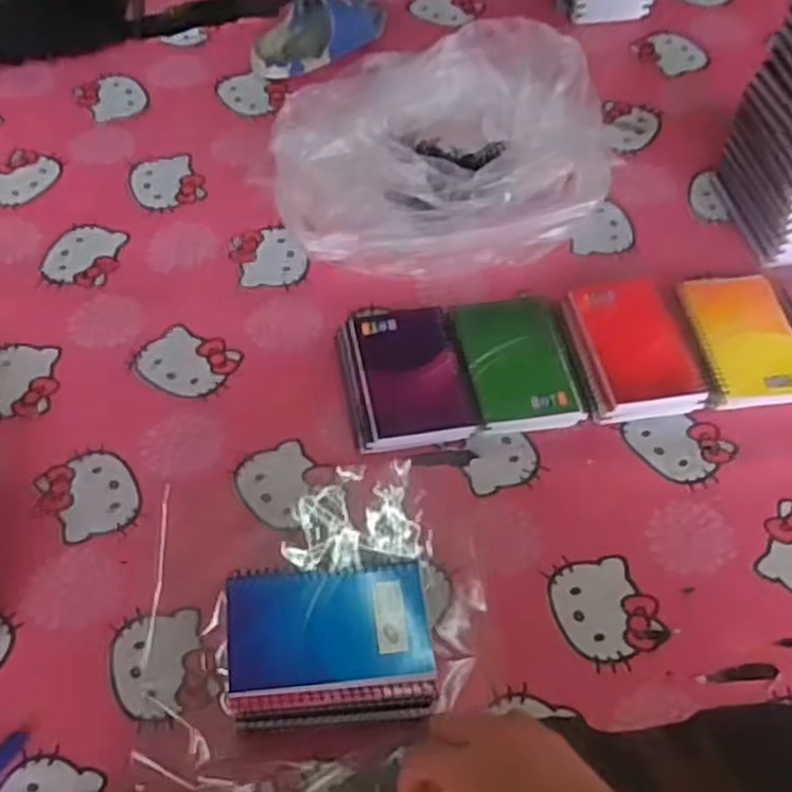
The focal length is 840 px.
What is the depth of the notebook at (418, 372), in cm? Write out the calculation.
Endpoints: (396, 310), (419, 448)
Actual size ≈ 11.6 cm
Size in pixels = √((419 − 396)² + (448 − 310)²) = 140 px
Depth = focal length × actual size ÷ size in pixels = 840 × 11.6 ÷ 140 = 69.6 cm
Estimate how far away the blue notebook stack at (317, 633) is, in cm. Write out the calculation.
Endpoints: (224, 653), (435, 653)
Actual size ≈ 14.1 cm
Size in pixels = 435 − 224 = 211 px
Depth = focal length × actual size ÷ size in pixels = 840 × 14.1 ÷ 211 = 56.1 cm
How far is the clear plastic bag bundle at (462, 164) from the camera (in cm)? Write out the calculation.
Endpoints: (270, 153), (613, 153)
Actual size ≈ 32.4 cm
Size in pixels = 613 − 270 = 343 px
Depth = focal length × actual size ÷ size in pixels = 840 × 32.4 ÷ 343 = 79.3 cm
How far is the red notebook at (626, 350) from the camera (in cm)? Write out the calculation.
Endpoints: (616, 282), (661, 417)
Actual size ≈ 12.1 cm
Size in pixels = √((661 − 616)² + (417 − 282)²) = 142 px
Depth = focal length × actual size ÷ size in pixels = 840 × 12.1 ÷ 142 = 71.6 cm
